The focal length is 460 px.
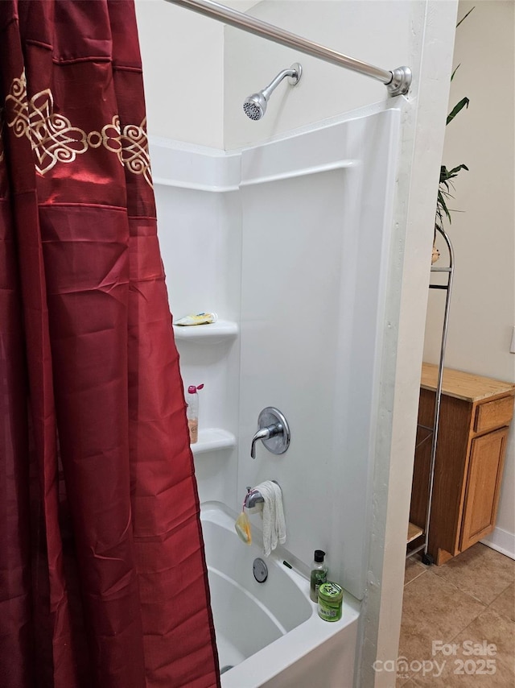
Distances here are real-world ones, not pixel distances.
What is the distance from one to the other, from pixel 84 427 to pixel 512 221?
2366 mm

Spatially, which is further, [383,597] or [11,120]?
[383,597]

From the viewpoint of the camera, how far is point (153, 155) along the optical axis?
57.8 inches

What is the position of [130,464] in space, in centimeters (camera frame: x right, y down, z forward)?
(-20, 19, 72)

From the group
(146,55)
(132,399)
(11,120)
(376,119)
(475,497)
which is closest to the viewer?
(11,120)

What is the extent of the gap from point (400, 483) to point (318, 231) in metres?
0.71

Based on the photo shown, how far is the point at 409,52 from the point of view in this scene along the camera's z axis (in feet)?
3.45

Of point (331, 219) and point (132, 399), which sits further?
point (331, 219)

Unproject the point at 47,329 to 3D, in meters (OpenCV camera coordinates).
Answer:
(-0.28, -0.02, 0.62)

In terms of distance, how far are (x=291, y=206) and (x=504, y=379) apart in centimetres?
170

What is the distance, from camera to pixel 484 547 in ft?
8.25

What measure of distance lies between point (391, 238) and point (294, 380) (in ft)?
1.66

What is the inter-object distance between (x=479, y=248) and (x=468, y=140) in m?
0.57

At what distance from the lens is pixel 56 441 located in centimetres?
66

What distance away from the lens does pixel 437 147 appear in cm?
110

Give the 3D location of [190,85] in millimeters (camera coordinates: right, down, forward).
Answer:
(-225, -863, 1541)

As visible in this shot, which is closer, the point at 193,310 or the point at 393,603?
the point at 393,603

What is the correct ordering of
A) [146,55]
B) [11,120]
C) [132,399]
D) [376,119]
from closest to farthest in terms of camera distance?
[11,120]
[132,399]
[376,119]
[146,55]

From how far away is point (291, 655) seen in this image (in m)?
1.12

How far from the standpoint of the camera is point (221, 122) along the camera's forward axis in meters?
1.63

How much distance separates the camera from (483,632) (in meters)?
1.91

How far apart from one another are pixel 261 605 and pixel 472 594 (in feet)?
3.97

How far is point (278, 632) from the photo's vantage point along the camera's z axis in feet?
4.63
